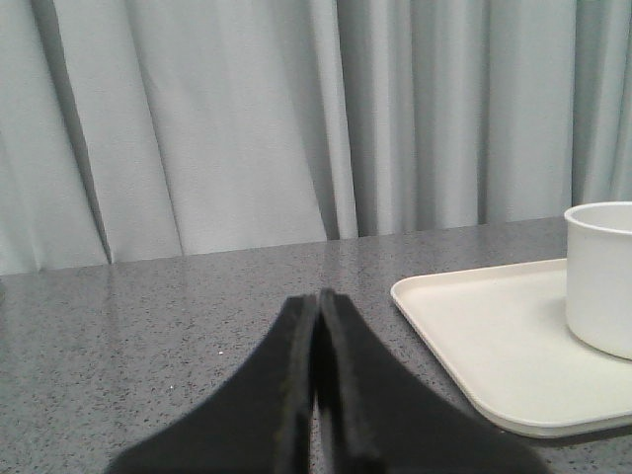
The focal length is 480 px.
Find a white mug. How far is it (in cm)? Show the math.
Position in the image: (587, 316)
Edge pixels: (597, 203), (597, 348)
Span in pixels = 348 - 203 = 145 px
Actual span: about 10.7 cm
Depth = focal length * actual span / span in pixels = 480 * 10.7 / 145 = 35.4 cm
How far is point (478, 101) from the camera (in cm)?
66.9
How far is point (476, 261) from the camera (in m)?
0.526
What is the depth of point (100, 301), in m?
0.494
